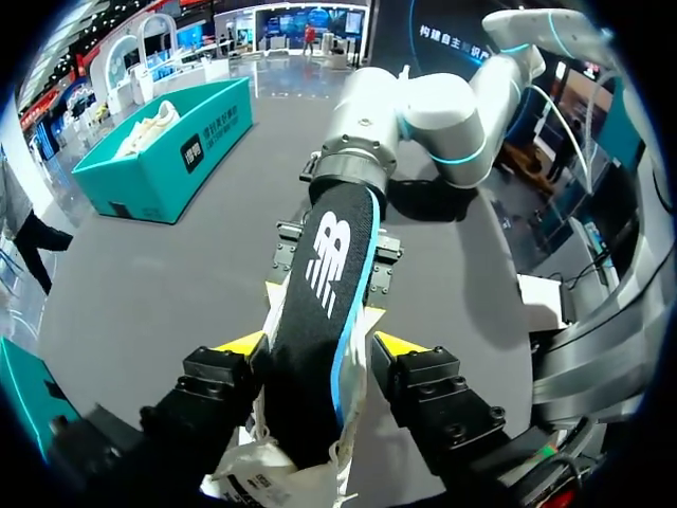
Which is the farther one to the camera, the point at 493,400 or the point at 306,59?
the point at 306,59

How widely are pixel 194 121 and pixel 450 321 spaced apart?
1.644 ft

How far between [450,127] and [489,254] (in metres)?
0.24

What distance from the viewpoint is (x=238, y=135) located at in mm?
454

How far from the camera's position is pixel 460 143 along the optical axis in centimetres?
22.0

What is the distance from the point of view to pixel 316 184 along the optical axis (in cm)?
17.6

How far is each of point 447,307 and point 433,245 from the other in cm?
10.4

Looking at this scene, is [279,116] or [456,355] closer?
[456,355]

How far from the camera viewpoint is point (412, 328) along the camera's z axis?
0.25m

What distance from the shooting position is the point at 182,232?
0.30 meters

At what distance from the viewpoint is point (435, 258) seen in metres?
0.31

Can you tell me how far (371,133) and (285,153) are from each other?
26.6cm

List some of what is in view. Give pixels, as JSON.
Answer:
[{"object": "dark insole", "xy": [327, 270]}]

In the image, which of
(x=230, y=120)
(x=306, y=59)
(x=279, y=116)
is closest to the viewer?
(x=230, y=120)

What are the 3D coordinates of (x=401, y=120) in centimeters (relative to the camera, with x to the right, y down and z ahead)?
(9.2, -16.9, 24.1)

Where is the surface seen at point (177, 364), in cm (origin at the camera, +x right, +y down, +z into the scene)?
(-18.3, 13.5, 19.8)

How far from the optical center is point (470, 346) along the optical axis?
0.24 m

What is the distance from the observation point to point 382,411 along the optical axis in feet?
0.63
